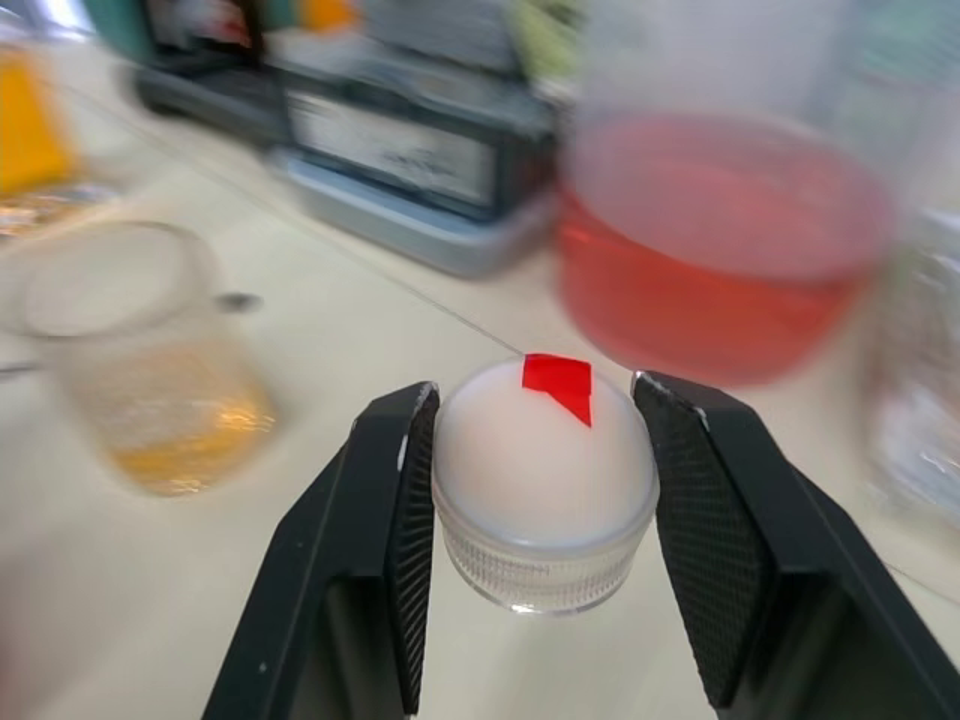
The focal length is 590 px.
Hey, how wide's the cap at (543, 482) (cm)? 3.3 centimeters
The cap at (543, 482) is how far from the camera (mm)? 80 millimeters
